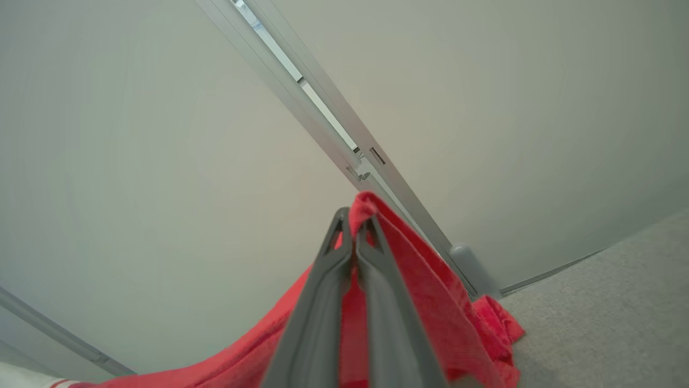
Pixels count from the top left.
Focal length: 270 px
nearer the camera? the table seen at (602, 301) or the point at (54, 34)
The table seen at (602, 301).

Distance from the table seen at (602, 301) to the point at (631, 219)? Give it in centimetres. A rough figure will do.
38 centimetres.

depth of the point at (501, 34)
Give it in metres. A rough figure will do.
0.36 metres.

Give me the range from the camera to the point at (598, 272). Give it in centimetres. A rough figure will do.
24 centimetres.

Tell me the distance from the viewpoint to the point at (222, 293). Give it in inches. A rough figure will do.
25 inches.

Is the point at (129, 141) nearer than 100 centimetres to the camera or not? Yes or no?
Yes.

